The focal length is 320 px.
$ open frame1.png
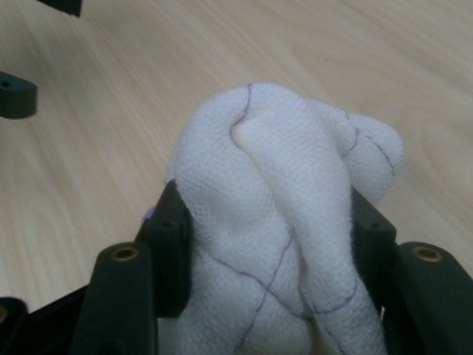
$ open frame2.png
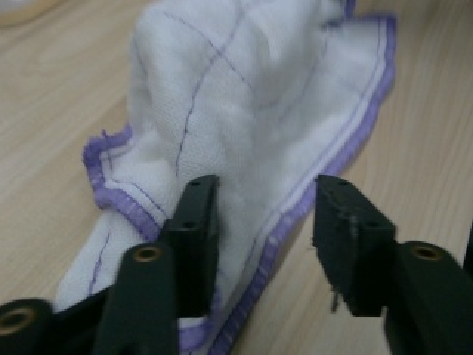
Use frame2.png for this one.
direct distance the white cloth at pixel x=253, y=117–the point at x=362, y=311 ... 9.5cm
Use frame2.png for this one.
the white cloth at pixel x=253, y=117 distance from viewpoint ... 14.3cm
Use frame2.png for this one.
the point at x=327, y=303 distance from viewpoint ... 12.2cm
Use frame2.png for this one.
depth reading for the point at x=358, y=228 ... 7.0cm
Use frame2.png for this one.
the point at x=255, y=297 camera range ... 12.1cm
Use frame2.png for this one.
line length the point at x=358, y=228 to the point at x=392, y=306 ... 1.7cm
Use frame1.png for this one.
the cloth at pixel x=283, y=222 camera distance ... 8.3cm
